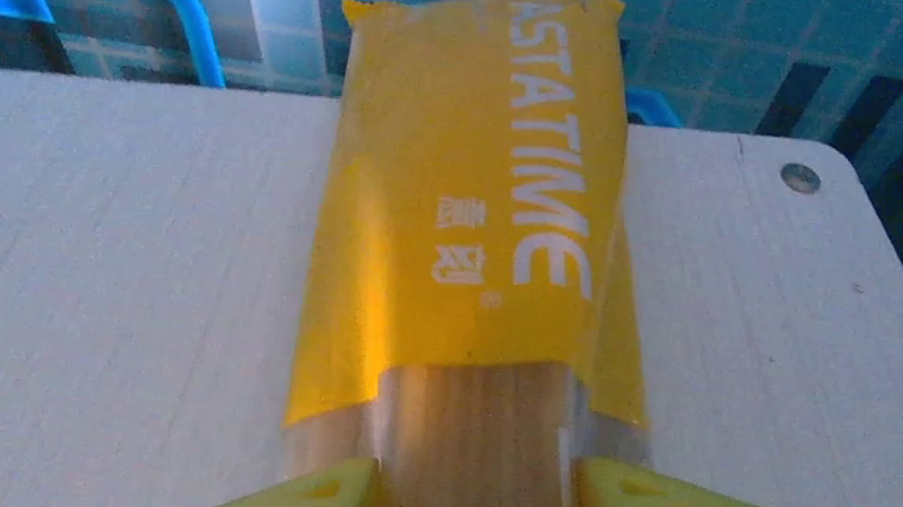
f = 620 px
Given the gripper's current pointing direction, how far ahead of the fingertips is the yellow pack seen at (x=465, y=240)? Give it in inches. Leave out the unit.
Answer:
2
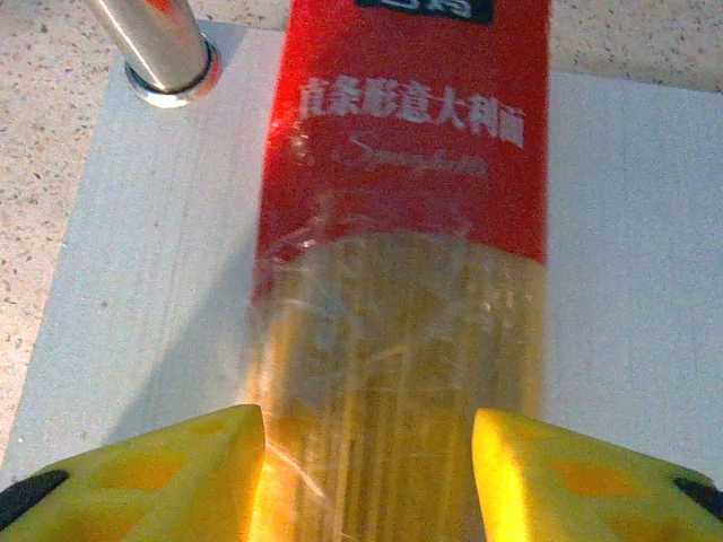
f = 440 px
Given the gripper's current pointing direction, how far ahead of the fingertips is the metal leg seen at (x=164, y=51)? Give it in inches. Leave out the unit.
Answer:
3
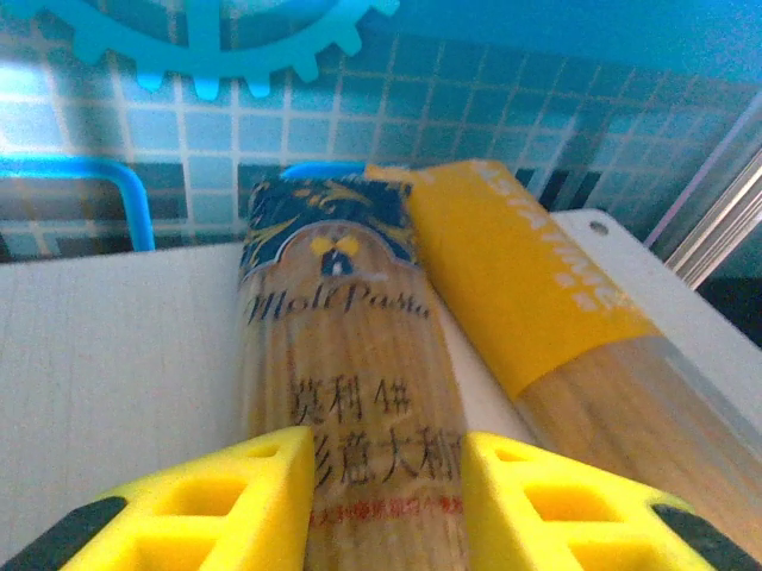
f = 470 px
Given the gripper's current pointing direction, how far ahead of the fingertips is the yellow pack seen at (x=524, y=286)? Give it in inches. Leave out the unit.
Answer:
4
